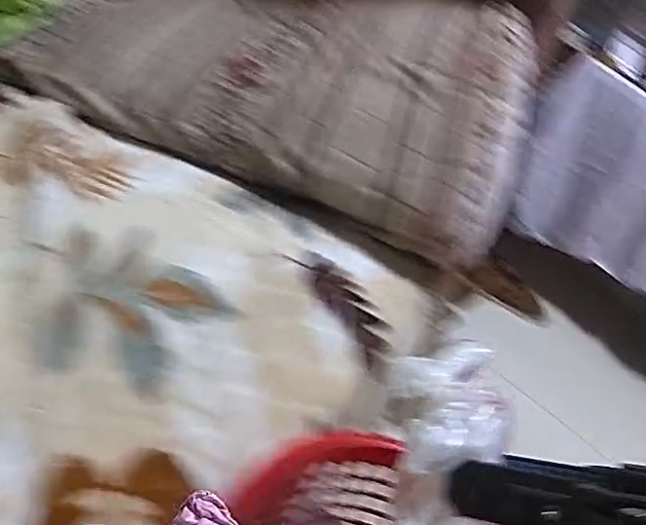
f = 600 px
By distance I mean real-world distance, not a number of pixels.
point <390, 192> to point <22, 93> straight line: 410 millimetres.
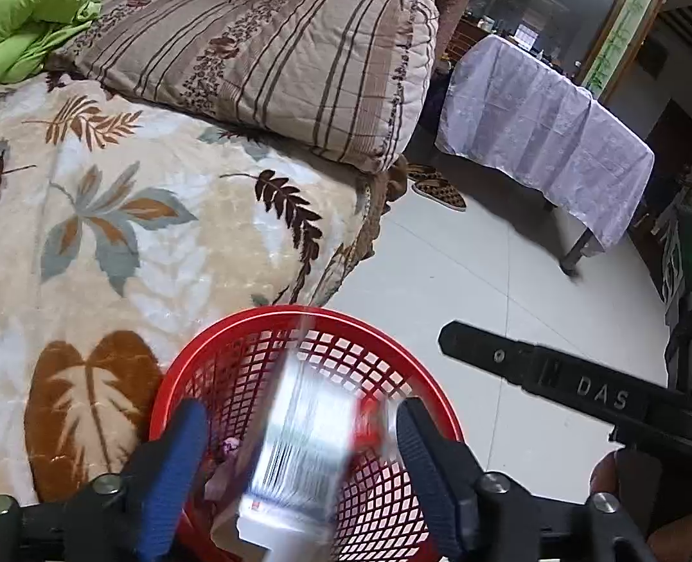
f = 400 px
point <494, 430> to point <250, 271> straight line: 807 millimetres.
